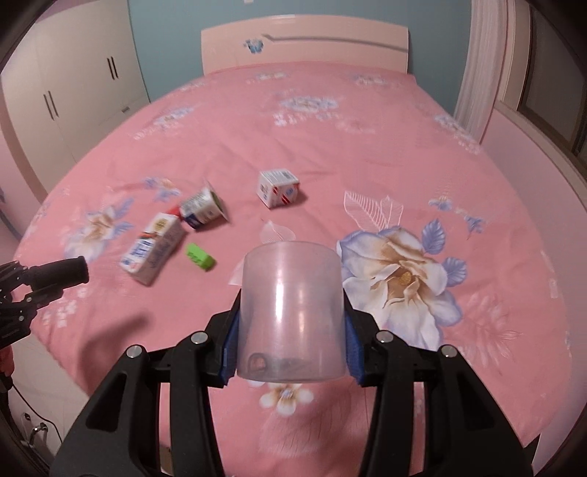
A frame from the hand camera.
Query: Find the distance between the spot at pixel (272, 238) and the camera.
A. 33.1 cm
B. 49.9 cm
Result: A.
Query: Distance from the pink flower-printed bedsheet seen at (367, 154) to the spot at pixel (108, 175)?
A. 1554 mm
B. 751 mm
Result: B.
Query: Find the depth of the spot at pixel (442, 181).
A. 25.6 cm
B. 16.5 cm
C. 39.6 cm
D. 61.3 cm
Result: C.
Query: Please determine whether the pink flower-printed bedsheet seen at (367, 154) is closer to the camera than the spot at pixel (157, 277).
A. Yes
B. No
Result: B.
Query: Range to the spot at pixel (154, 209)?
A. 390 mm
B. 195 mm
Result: A.
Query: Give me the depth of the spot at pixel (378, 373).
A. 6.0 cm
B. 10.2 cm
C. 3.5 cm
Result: A.
